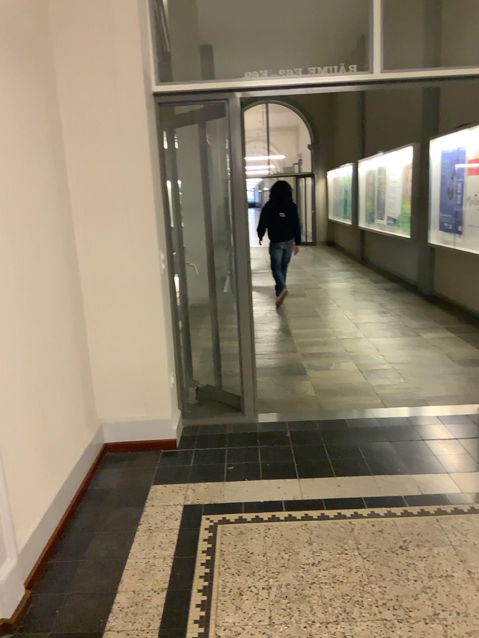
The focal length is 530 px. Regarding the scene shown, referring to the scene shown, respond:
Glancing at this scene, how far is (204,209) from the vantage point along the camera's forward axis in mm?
3355

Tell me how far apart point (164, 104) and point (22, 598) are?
266 cm

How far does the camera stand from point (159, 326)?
325 cm

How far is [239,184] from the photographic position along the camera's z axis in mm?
3320

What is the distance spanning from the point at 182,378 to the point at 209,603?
1.77m

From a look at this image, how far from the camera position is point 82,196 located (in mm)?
3043

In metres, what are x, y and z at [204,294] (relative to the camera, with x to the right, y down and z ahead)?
(-0.22, -0.12, 3.51)

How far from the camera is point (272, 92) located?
3.15 meters

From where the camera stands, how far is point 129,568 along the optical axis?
2.23 meters

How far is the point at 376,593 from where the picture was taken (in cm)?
203

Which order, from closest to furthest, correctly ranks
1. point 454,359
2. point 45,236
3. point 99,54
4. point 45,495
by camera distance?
point 45,495 < point 45,236 < point 99,54 < point 454,359

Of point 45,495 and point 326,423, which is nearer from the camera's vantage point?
point 45,495

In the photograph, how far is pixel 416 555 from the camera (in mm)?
2229

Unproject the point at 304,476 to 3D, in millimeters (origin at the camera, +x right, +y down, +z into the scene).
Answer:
(361, 898, 2900)

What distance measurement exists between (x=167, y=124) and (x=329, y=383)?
91.5 inches

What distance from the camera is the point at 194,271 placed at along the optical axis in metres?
3.47

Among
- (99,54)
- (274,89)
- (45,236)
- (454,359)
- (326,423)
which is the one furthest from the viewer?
(454,359)

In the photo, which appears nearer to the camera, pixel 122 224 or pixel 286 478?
pixel 286 478

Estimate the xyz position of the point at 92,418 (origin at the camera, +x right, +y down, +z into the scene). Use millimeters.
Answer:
(-893, 653, 3240)

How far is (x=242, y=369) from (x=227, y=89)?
177cm

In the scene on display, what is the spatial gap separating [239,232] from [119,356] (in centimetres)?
108

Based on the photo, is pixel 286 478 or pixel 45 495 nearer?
pixel 45 495

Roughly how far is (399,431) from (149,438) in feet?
5.20
